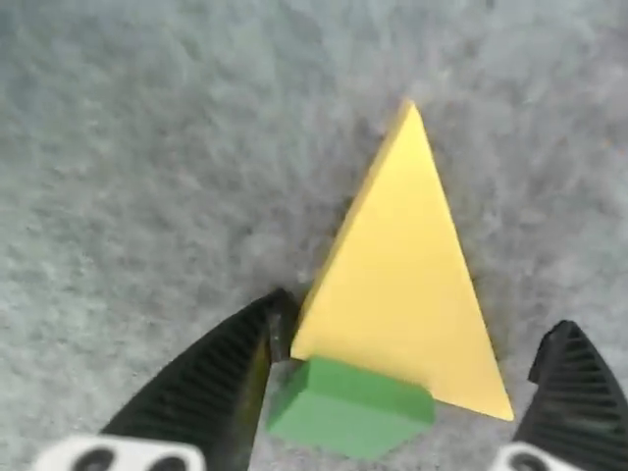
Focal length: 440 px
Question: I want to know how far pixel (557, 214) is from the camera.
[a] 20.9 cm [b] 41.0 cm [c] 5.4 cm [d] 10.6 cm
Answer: [d]

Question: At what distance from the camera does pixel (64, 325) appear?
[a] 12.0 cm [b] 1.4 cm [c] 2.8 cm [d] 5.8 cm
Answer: [a]

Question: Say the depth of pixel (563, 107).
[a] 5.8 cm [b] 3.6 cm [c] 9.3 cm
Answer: [c]

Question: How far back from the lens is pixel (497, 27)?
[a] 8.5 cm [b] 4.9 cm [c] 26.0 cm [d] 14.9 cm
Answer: [a]

